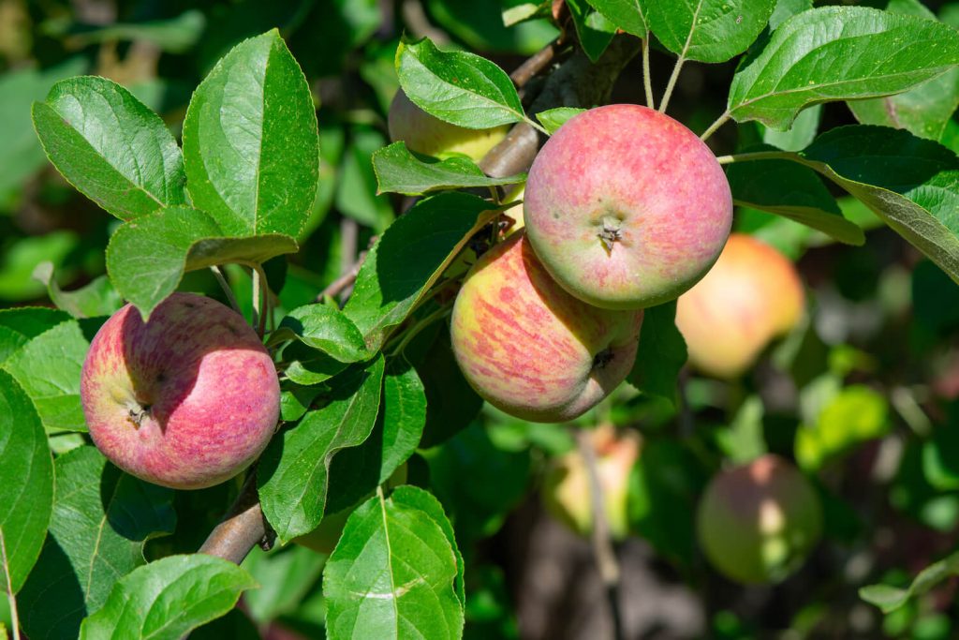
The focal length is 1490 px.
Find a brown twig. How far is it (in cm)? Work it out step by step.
Position in the image: (495, 162)
Edge pixels: (212, 554), (618, 36)
Apparent size = √((618 - 212)² + (554 - 36)²) = 658 px
Physical size ≈ 25.6 cm
Distance from the camera = focal length · physical size / apparent size = 1490 · 25.6 / 658 = 58.0 cm
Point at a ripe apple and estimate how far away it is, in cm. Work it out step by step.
Position in the image: (627, 206)
Edge pixels: (539, 153), (714, 260)
Apparent size = √((714 - 539)² + (260 - 153)²) = 205 px
Physical size ≈ 6.6 cm
Distance from the camera = focal length · physical size / apparent size = 1490 · 6.6 / 205 = 48.0 cm
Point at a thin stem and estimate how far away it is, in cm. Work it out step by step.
Position in the image: (755, 156)
Edge pixels: (716, 159), (792, 155)
Apparent size = √((792 - 716)² + (159 - 155)²) = 76 px
Physical size ≈ 2.6 cm
Distance from the camera = focal length · physical size / apparent size = 1490 · 2.6 / 76 = 51.0 cm
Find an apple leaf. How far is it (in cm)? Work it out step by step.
Position in the image: (254, 142)
Edge pixels: (252, 38), (254, 234)
Apparent size = √((254 - 252)² + (234 - 38)²) = 196 px
Physical size ≈ 7.1 cm
Distance from the camera = focal length · physical size / apparent size = 1490 · 7.1 / 196 = 54.0 cm
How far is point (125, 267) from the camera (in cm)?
45.0
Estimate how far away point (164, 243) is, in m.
0.462
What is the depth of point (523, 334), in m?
0.516
